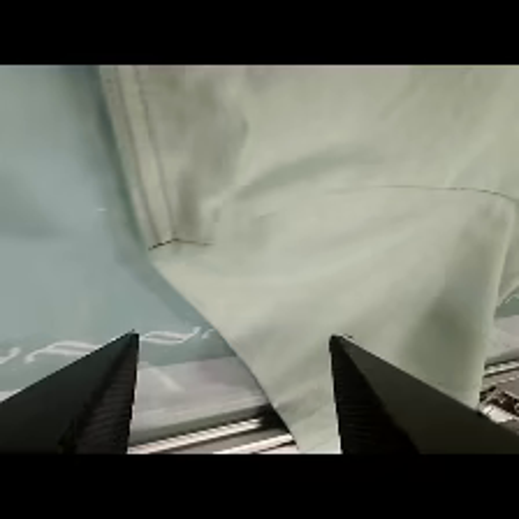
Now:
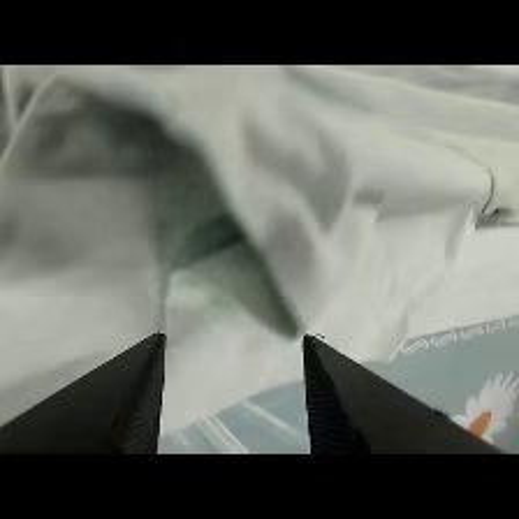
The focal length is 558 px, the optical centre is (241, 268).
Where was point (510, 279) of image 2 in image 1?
out of view
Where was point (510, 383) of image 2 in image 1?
out of view
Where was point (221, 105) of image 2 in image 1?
out of view
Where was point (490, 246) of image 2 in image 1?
out of view
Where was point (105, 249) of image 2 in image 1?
out of view
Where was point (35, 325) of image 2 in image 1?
out of view
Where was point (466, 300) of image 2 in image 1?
out of view
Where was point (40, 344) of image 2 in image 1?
out of view
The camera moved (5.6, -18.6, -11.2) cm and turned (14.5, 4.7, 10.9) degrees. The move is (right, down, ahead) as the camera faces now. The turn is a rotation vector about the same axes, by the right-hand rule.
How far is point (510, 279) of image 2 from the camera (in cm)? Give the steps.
Match in image 1: out of view, so can't triangulate
Depth by eye ≈ 39.8 cm
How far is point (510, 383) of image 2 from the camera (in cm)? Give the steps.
Match in image 1: out of view, so can't triangulate
Depth by eye ≈ 49.1 cm
